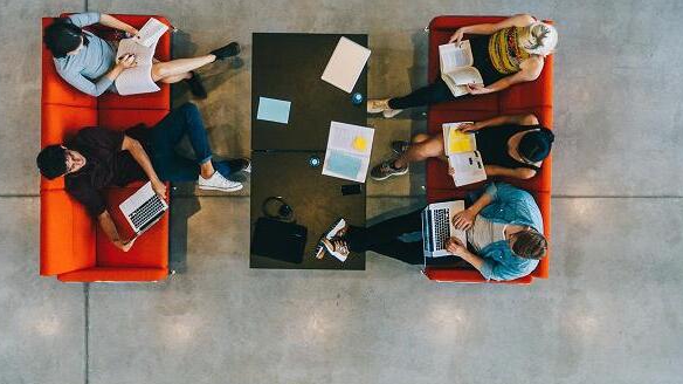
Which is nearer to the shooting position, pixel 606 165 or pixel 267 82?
pixel 267 82

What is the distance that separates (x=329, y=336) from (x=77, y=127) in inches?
90.5

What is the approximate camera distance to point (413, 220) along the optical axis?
3.44 meters

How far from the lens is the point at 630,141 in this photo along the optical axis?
150 inches

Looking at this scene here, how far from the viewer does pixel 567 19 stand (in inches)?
150

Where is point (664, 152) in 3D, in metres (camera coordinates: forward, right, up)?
(3.82, 2.51, 0.30)

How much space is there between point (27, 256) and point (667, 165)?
195 inches

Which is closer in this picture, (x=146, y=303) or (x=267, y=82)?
(x=267, y=82)

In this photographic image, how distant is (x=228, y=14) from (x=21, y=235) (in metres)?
2.31

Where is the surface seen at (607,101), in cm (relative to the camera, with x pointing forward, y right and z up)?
(381, 206, 70)

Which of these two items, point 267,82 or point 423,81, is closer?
point 267,82

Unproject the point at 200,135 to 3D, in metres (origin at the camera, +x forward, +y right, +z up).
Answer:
(3.26, -0.93, 0.37)

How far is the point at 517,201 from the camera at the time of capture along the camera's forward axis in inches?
114

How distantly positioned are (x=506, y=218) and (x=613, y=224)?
4.84 ft

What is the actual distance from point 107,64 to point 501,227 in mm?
2701

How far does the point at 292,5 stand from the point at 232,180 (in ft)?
4.69

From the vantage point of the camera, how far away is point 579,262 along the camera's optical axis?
3819mm

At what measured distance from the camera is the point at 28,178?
382 centimetres

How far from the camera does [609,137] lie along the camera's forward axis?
3.81 m

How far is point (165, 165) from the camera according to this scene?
131 inches

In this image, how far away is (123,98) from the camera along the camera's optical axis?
3.47 m
